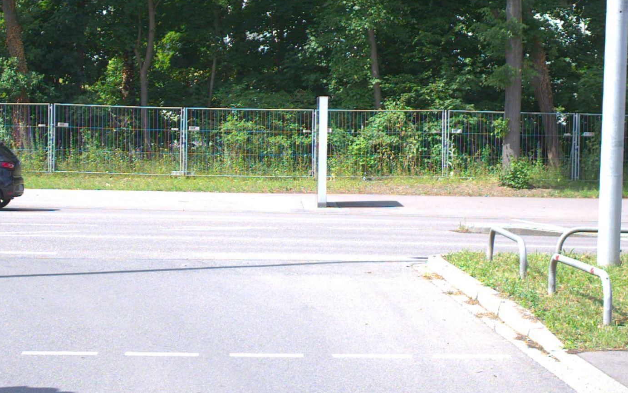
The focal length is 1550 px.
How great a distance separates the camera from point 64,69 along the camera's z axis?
4564 centimetres

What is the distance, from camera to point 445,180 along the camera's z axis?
41067 mm

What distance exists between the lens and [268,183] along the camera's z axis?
132ft

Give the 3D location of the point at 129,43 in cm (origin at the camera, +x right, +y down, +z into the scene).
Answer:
(-541, -445, 4544)

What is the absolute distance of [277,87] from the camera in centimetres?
4597

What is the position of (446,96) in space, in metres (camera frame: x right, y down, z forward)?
(3.67, -2.74, 43.14)

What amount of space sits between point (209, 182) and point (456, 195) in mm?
6358

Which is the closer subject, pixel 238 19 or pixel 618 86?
pixel 618 86

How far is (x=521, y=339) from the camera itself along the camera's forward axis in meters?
11.5

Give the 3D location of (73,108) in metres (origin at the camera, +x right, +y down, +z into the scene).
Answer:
(-7.02, -2.54, 45.29)

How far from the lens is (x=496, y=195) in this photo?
38097 millimetres

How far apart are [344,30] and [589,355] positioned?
40.1 meters

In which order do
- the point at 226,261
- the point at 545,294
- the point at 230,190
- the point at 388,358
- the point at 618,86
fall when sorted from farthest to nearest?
the point at 618,86 > the point at 230,190 > the point at 226,261 > the point at 545,294 > the point at 388,358

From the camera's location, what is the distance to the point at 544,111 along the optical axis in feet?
136

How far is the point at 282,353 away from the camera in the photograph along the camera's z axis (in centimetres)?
1070

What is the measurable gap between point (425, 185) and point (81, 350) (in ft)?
96.8

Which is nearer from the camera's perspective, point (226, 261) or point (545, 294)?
point (545, 294)

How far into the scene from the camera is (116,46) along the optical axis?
47.3 metres

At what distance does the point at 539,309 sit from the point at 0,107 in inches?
1320

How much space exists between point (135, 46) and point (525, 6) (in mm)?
12331

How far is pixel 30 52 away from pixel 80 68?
2.36 metres

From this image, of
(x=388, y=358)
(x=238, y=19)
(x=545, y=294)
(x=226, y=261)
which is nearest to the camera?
(x=388, y=358)
